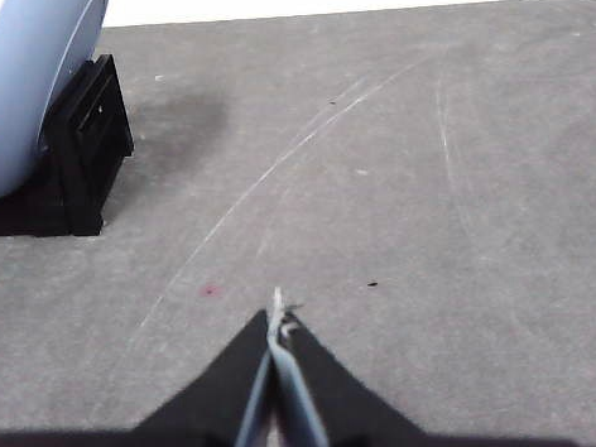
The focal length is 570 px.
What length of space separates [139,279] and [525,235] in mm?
230

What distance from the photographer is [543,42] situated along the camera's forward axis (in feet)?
2.038

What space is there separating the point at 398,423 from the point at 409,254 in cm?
25.7

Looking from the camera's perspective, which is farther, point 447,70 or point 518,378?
point 447,70

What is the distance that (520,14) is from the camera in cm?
70.4

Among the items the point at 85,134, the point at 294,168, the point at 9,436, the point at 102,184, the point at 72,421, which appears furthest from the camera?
the point at 294,168

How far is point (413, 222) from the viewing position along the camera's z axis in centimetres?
36.2

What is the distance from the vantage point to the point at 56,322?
0.976 ft

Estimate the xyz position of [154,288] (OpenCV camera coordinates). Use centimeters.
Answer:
(-8.1, 3.7, 31.8)

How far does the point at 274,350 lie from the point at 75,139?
26.4 centimetres

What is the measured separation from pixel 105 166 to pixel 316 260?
0.169 m

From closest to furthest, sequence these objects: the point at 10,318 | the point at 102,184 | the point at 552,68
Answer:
the point at 10,318 → the point at 102,184 → the point at 552,68

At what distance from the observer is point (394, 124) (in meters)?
0.477

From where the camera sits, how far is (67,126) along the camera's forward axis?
317 millimetres

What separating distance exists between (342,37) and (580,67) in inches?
9.95

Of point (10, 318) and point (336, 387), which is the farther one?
point (10, 318)

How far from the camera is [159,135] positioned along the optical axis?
0.474m

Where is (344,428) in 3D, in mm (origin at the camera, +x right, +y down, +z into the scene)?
(6, 29, 81)

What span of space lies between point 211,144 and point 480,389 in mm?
286

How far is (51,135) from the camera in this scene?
1.038 feet

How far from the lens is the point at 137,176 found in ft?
1.379

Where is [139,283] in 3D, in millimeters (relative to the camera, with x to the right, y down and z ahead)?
(-90, 34, 321)

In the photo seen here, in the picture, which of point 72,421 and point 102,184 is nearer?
point 72,421
